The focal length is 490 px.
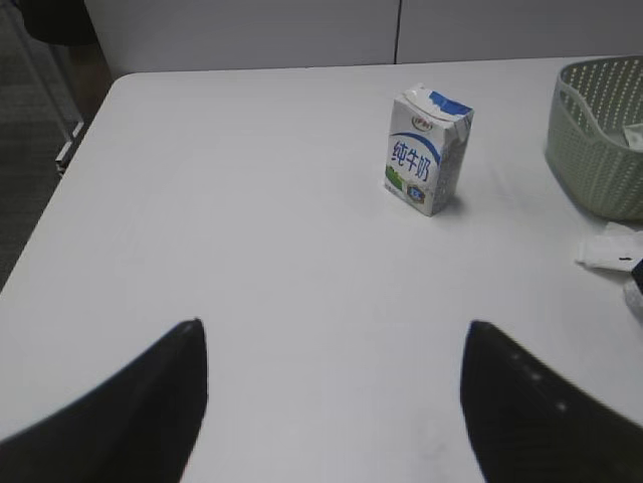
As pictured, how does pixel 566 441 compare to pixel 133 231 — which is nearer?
pixel 566 441

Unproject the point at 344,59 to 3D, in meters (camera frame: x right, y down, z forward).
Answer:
(0.033, -0.240, 0.723)

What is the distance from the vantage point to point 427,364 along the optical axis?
1.281 feet

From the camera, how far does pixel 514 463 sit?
0.091 m

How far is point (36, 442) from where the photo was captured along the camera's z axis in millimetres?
70

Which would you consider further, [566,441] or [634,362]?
[634,362]

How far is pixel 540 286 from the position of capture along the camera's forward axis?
0.442 metres

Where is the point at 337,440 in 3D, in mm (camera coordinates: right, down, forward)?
(11, 152, 351)

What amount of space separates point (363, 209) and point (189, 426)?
0.417 metres

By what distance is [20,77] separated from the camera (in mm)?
2071

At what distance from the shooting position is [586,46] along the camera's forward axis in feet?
2.383

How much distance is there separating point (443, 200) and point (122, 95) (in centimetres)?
45.8

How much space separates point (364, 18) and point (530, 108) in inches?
9.93

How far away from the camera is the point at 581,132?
1.516 ft

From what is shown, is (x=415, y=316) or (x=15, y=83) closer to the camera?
(x=415, y=316)

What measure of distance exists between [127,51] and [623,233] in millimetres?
655

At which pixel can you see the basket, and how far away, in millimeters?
[594,140], 446 millimeters

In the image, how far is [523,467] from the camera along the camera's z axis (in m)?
0.087
